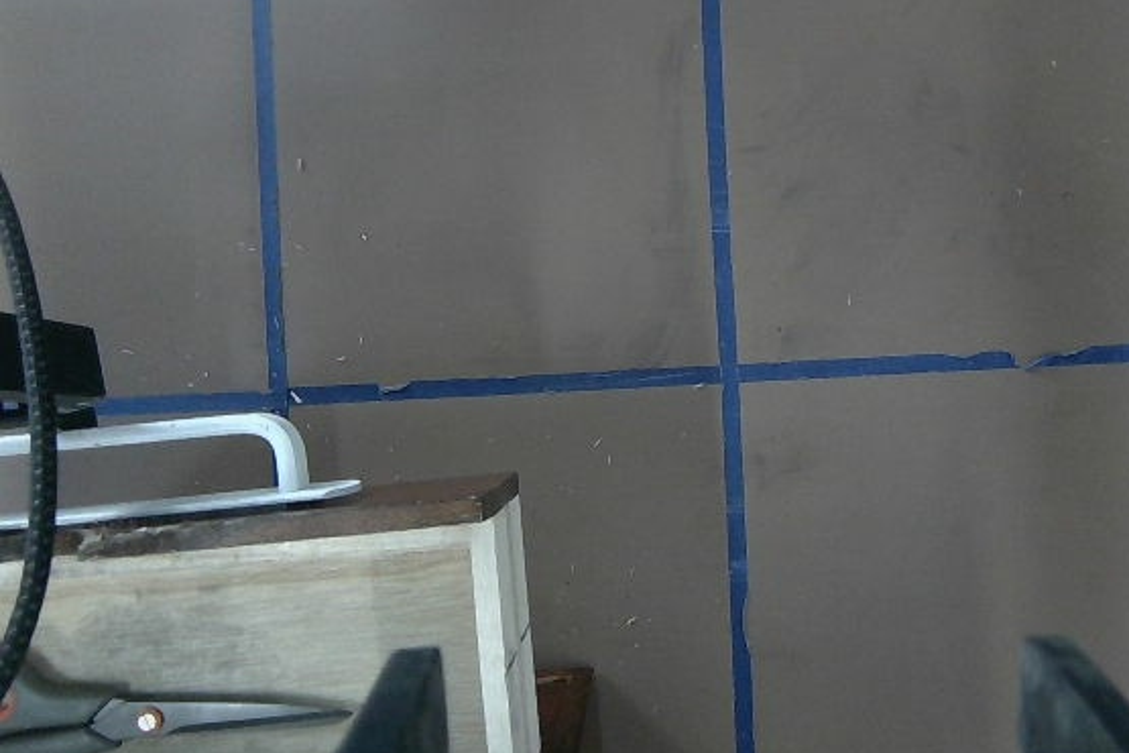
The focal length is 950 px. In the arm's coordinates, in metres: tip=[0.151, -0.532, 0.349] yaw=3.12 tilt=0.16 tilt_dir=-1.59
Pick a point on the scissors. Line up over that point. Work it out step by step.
Scissors: pixel (55, 723)
Spot straight below the gripper: (685, 466)
Gap right in the picture: about -0.246 m
Gap up in the picture: about -0.078 m
Picture right, in the arm's axes = (cos(yaw), sin(yaw)) = (cos(3.12), sin(3.12)) = (-1.000, 0.022)
Picture up, in the arm's axes = (-sin(yaw), cos(yaw)) = (-0.022, -1.000)
Move = gap right * picture right + gap up * picture up = -0.246 * (-1.000, 0.022) + (-0.078) * (-0.022, -1.000) = (0.248, 0.073) m
Goal = tip + move = (0.151, -0.532) + (0.248, 0.073) = (0.399, -0.459) m
Length of the move = sqrt(0.248^2 + 0.073^2) = 0.259 m
Lined up before the move (within 0.02 m)? 0.259 >= 0.02, so no
